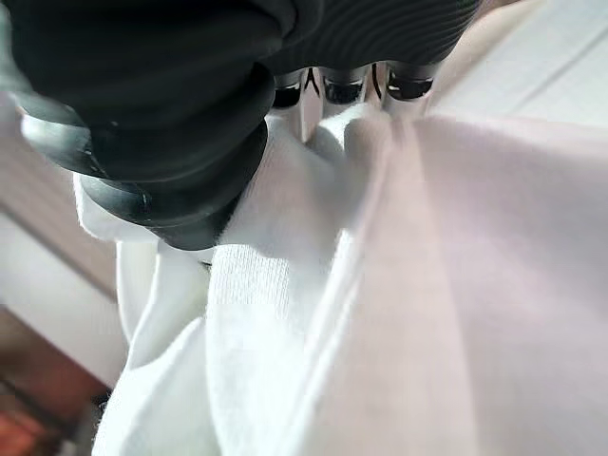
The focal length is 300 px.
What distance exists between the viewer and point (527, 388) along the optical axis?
7.6 centimetres

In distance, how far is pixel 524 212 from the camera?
3.84 inches

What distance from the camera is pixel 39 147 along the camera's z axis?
6.9 cm

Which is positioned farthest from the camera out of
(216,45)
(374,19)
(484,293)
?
(484,293)

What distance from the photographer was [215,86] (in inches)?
2.39

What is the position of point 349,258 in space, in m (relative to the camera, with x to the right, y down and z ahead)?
(0.015, 0.005, 0.076)

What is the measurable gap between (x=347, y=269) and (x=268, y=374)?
3.2cm

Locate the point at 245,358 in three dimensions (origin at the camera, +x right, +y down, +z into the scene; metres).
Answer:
(-0.012, 0.030, 0.076)

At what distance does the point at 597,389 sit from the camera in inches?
2.51

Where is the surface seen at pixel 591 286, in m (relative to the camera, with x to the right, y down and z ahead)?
(0.086, 0.014, 0.086)

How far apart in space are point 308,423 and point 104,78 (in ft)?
0.261

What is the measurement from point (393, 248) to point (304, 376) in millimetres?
43

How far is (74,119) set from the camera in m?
0.061

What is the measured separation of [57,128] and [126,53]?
0.086 feet

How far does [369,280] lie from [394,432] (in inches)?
1.38

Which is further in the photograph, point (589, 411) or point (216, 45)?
point (589, 411)

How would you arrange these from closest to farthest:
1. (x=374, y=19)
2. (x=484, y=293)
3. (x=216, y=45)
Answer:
1. (x=216, y=45)
2. (x=374, y=19)
3. (x=484, y=293)

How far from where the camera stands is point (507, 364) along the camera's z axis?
0.255 feet

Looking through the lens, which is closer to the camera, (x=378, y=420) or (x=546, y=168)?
(x=378, y=420)

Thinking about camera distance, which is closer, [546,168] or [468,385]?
[468,385]

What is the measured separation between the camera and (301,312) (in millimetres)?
73

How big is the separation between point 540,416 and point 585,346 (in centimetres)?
2.1

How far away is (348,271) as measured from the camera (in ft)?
0.242
